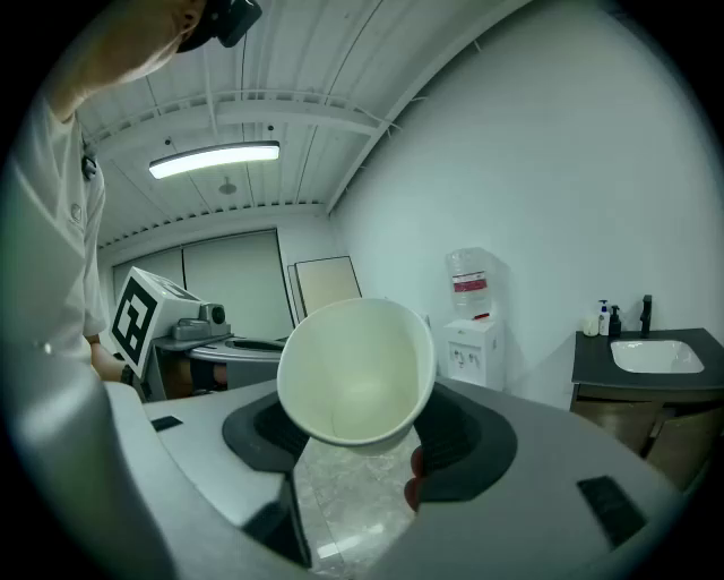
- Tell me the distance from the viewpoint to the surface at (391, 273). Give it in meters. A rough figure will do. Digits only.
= 1.9
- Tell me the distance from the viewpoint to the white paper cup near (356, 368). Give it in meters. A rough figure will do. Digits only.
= 0.1
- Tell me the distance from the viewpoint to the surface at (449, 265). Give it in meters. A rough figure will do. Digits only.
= 1.0
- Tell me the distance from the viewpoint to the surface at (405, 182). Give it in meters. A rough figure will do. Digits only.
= 1.5
